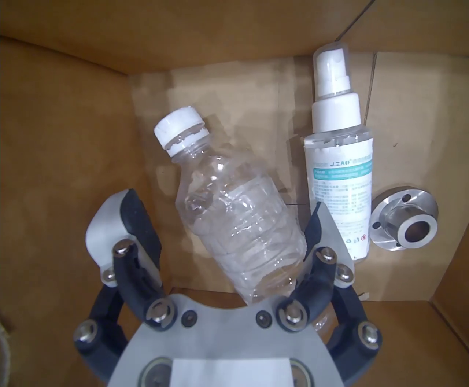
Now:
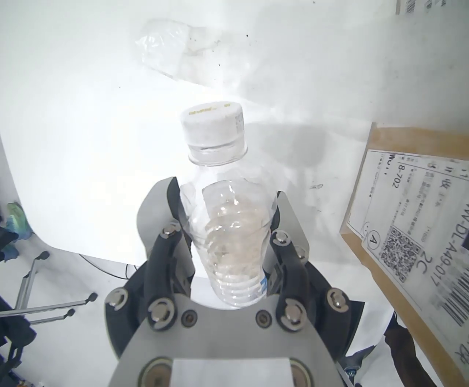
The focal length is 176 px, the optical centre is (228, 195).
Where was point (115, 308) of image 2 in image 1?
on the gripper
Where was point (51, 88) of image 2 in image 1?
out of view
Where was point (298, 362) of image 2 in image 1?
on the gripper
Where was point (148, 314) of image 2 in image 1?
on the gripper
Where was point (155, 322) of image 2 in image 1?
on the gripper
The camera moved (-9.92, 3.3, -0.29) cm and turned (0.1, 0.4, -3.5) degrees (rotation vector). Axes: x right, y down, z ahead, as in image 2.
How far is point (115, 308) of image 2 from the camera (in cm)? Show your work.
Match in image 1: it moves with the camera, so can't triangulate
Depth by eye: about 6.3 cm
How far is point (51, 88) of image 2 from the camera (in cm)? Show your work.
Match in image 1: out of view, so can't triangulate
Depth by eye: about 18.4 cm
